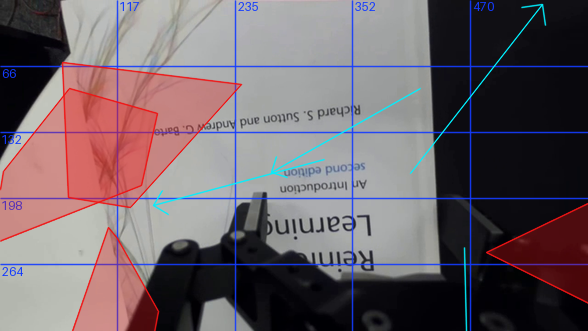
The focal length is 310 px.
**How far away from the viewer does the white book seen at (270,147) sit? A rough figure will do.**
19 cm

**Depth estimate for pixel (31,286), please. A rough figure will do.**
26 cm

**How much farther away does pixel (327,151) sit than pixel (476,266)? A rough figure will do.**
6 cm

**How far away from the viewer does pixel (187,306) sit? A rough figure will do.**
9 cm

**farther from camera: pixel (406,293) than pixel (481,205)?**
No

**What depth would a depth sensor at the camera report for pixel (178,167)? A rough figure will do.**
20 cm

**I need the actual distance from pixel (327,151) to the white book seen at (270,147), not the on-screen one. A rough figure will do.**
3 cm

